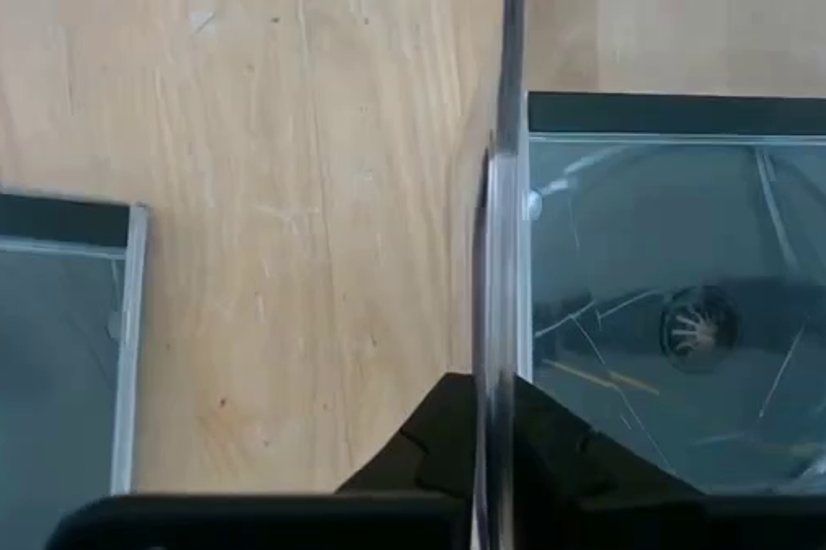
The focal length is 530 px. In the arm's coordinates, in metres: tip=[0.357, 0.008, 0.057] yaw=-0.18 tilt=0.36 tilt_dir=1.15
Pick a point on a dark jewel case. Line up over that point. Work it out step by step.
Dark jewel case: pixel (8, 343)
Where the gripper would land: (442, 345)
Offset right in the picture ~ -0.126 m
Offset up in the picture ~ 0.004 m
Picture right, in the arm's axes = (cos(yaw), sin(yaw)) = (cos(-0.18), sin(-0.18)) = (0.984, -0.179)
Picture up, in the arm's axes = (-sin(yaw), cos(yaw)) = (0.179, 0.984)
Move = offset right * picture right + offset up * picture up = -0.126 * (0.984, -0.179) + 0.004 * (0.179, 0.984) = (-0.123, 0.026) m
Goal = tip + move = (0.357, 0.008) + (-0.123, 0.026) = (0.234, 0.034) m
Length of the move = sqrt((-0.123)**2 + 0.026**2) = 0.126 m
Lined up before moving (within 0.02 m)? 0.126 >= 0.02, so no
